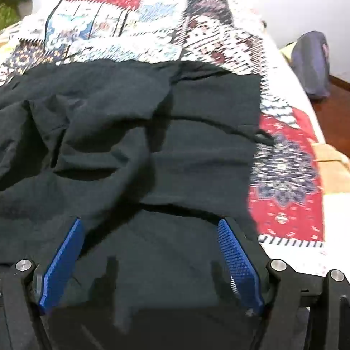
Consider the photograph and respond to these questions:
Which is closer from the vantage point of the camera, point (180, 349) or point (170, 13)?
point (180, 349)

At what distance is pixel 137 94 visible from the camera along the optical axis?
222 mm

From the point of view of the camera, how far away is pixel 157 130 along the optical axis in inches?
9.85

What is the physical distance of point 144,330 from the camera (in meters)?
0.14

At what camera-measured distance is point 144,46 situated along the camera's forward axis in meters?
0.36

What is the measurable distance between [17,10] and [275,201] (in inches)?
82.22

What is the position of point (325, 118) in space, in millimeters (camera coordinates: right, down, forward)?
(993, -346, 1164)

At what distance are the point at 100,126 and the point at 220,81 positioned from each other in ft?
0.62

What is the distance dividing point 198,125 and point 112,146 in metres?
0.11

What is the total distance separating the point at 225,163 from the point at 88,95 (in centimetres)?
17.8

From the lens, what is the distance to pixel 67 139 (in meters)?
0.18

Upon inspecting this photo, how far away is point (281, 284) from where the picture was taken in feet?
0.22

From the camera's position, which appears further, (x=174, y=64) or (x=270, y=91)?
(x=270, y=91)

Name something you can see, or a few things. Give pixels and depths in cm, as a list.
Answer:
- bed (285,179): 27.3 cm

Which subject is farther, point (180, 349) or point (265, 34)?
point (265, 34)

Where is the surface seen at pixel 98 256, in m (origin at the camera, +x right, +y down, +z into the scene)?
(-0.064, 0.071, 0.173)

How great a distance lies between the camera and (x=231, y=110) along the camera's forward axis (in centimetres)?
27.5

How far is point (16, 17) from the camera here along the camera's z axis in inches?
42.44
